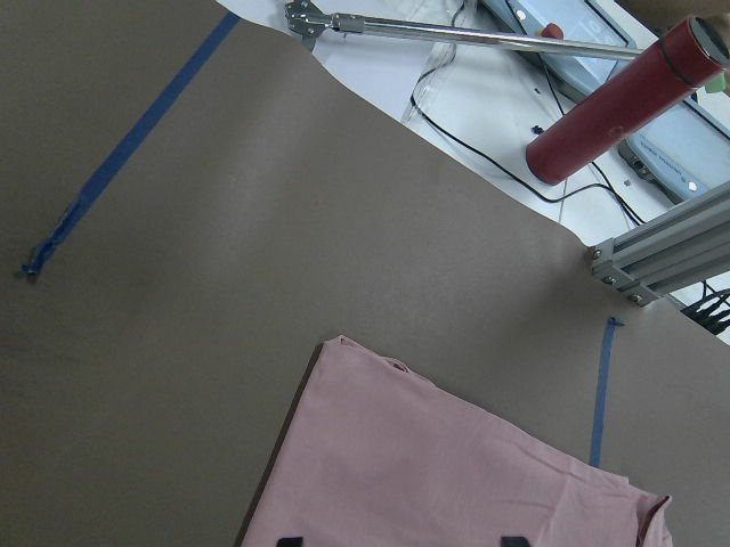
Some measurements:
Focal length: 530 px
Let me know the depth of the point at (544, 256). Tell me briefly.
Depth: 46.3 centimeters.

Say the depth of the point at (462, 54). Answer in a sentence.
I'd estimate 69.3 centimeters.

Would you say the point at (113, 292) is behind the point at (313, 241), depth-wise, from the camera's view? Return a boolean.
false

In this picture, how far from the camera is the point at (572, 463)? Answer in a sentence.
I'd estimate 39.4 centimeters.

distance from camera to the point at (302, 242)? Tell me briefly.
Estimated at 36.2 centimeters.

